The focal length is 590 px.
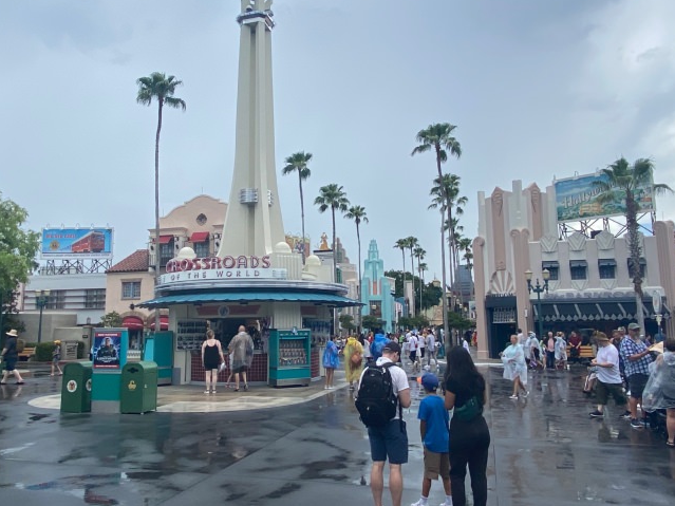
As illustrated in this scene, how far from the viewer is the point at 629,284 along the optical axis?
118ft

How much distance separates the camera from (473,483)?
214 inches

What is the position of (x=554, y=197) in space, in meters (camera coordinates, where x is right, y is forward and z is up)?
(14.36, 39.59, 3.72)

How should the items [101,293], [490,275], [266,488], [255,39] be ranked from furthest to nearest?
1. [101,293]
2. [490,275]
3. [255,39]
4. [266,488]

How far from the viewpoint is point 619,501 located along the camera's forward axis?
6148 millimetres

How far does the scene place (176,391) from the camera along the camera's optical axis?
16801mm

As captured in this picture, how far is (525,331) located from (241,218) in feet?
66.4

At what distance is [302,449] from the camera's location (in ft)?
28.4

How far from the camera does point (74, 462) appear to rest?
7.82 m

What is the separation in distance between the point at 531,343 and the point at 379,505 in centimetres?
2114

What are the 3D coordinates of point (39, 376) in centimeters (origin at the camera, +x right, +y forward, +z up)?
(-1246, 2418, -516)

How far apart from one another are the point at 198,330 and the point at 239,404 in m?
6.20

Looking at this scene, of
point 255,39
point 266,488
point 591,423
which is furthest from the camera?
point 255,39

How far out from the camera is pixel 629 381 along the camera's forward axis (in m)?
10.9

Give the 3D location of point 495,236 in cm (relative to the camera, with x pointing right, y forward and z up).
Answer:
(1031, 3878, 111)

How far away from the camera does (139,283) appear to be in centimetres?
4560

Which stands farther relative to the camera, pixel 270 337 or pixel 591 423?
pixel 270 337

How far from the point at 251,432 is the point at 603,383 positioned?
6.76 meters

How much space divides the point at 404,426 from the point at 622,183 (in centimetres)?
3030

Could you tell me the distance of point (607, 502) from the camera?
6108 mm

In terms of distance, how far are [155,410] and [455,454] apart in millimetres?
8814

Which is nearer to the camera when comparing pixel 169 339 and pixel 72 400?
pixel 72 400

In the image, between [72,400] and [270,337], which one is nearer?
[72,400]
